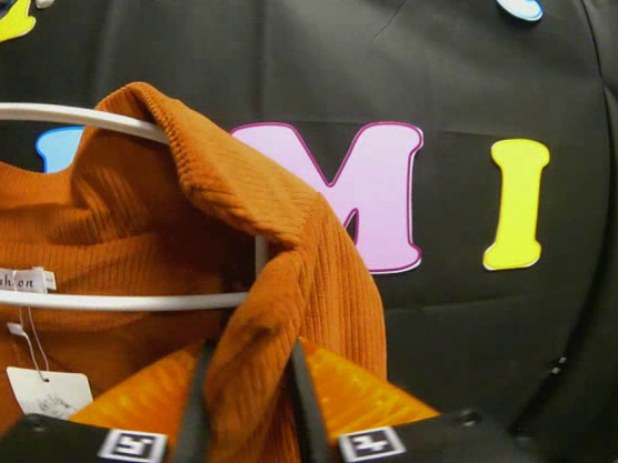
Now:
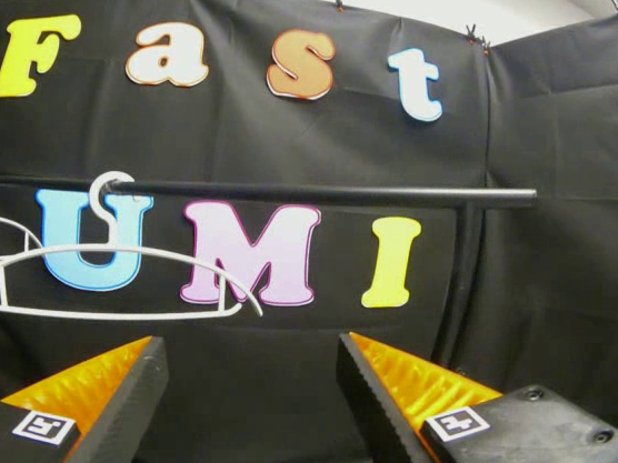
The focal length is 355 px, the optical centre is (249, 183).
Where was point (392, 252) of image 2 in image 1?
[519, 189]
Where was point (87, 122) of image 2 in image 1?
[95, 49]
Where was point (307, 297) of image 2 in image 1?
[412, 258]
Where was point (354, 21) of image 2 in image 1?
out of view
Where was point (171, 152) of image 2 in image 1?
[204, 66]
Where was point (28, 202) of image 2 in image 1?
[27, 155]
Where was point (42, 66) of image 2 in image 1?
[43, 1]
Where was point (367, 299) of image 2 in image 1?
[490, 258]
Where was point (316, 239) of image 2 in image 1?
[418, 171]
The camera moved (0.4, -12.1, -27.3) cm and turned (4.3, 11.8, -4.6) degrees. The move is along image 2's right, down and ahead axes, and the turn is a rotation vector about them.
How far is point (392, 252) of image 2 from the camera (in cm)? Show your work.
Match in image 1: (519, 189)
Lens distortion: too large to triangulate
Depth by eye ≈ 91.7 cm
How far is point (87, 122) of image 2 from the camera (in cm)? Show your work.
Match in image 1: (95, 49)
Lens distortion: too large to triangulate
Depth by eye ≈ 86.2 cm
